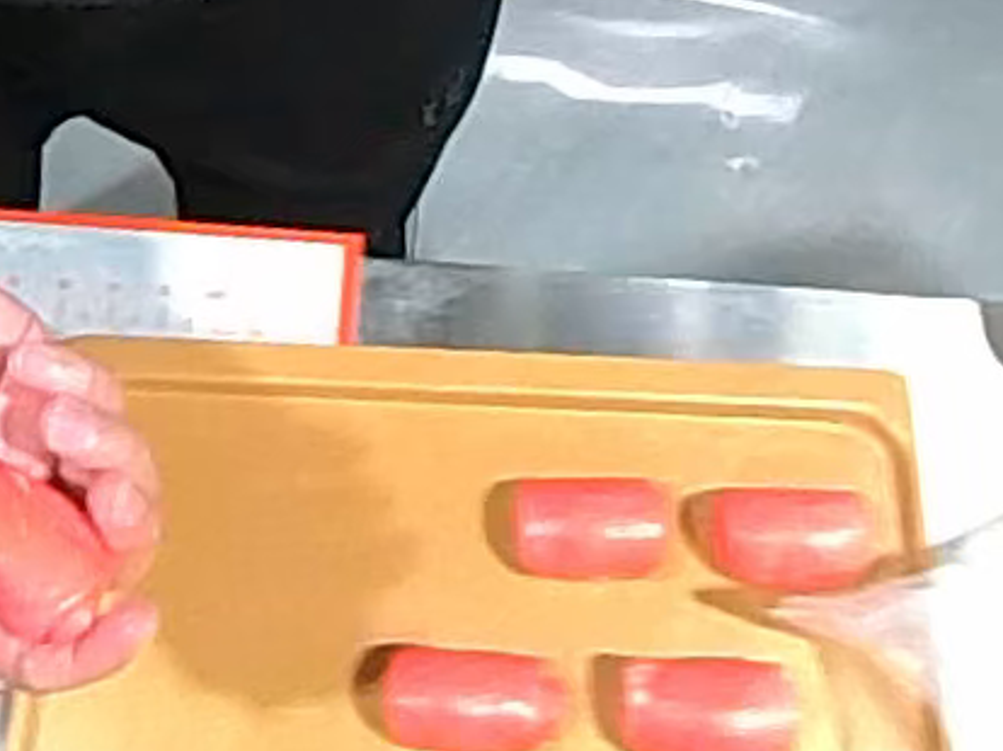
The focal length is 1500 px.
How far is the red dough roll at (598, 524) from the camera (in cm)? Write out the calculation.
Edges: (504, 530), (673, 530)
Physical size ≈ 5.9 cm
Size in pixels = 673 - 504 = 169 px
Depth = focal length × physical size / size in pixels = 1500 × 5.9 / 169 = 52.4 cm
